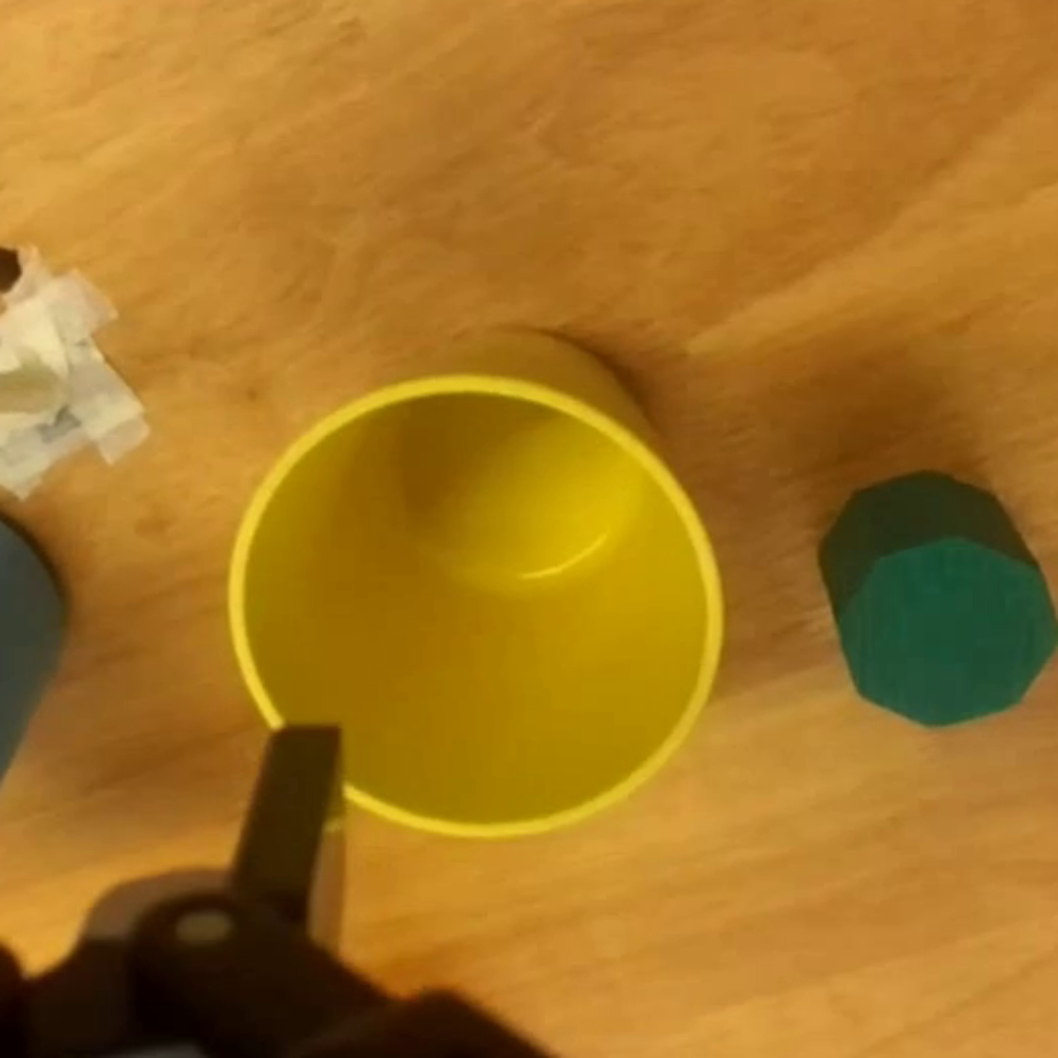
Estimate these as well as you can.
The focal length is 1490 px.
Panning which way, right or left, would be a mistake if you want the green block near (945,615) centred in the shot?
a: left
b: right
a
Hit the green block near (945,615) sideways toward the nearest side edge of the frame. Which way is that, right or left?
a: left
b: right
b
